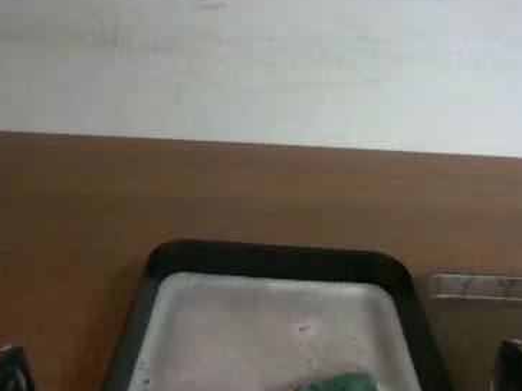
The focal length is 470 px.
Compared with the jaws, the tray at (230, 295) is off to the left.
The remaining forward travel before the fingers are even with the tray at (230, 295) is 20.8 cm.
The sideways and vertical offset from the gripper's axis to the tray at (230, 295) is 2.6 cm left and 13.9 cm down.
